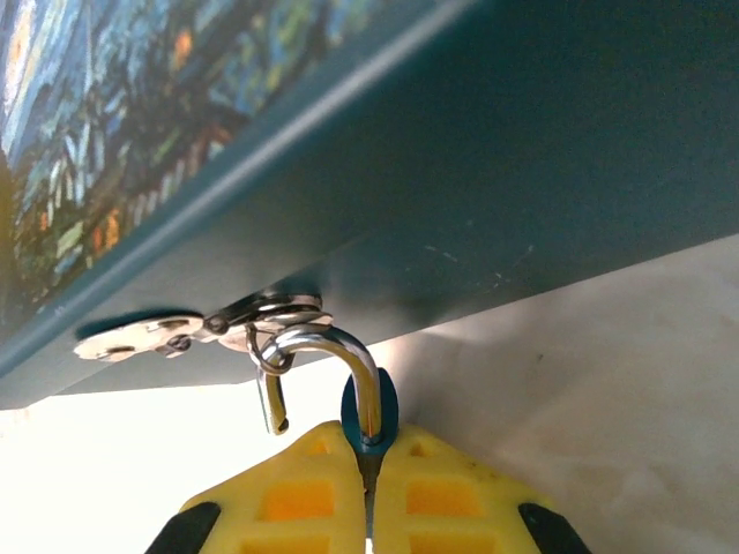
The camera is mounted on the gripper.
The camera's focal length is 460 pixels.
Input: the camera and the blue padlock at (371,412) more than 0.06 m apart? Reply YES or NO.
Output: YES.
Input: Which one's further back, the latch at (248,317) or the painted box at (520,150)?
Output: The latch.
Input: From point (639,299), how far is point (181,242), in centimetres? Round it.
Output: 7 cm.
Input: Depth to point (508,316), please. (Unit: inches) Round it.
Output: 4 in.
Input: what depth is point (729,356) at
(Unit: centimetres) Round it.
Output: 7 cm.
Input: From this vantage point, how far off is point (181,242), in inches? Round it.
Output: 2 in.
